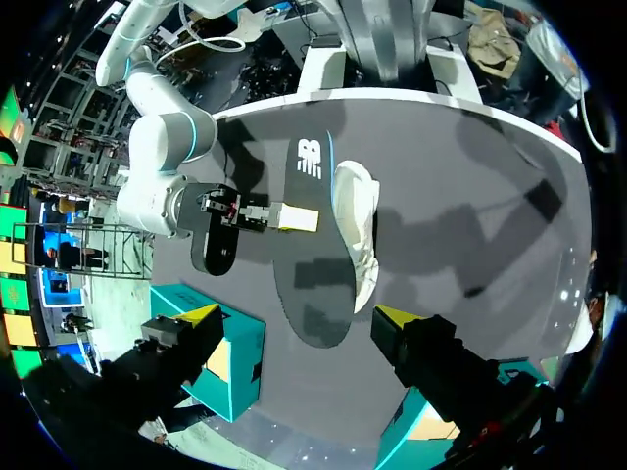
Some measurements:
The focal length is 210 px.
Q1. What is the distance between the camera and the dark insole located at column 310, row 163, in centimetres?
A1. roughly 23.3cm

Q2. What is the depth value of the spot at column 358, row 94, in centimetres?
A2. roughly 45.4cm

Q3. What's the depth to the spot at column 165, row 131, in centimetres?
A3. roughly 23.3cm

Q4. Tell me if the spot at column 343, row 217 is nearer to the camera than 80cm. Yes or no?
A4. yes

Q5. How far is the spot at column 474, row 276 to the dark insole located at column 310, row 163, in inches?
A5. roughly 15.9in

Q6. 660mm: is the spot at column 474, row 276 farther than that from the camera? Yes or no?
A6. no

